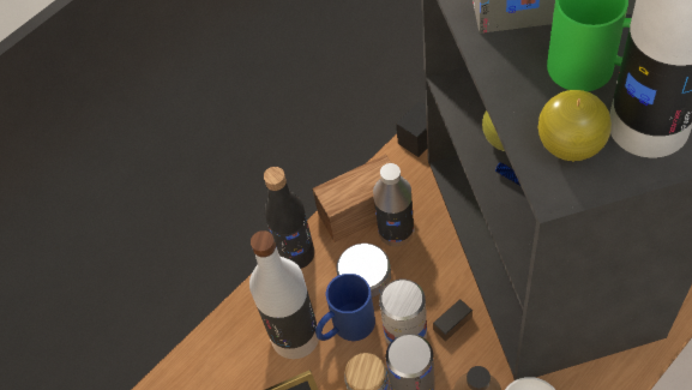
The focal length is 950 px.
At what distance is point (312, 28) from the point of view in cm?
179.2

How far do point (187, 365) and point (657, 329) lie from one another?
0.705 m

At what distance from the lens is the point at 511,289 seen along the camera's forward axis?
4.811 ft

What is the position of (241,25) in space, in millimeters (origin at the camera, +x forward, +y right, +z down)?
(1625, -178, -289)

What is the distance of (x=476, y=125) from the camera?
1.359 meters

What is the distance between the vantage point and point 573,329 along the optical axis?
1279 millimetres

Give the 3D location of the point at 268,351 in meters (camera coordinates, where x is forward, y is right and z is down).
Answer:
(1.460, -0.121, 0.241)

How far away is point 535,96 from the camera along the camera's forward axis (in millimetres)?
1093

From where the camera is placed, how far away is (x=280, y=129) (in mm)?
1903

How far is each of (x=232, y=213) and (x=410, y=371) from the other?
755 millimetres

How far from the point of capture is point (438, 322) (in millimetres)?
1429

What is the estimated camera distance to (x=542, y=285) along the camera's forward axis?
1133 millimetres
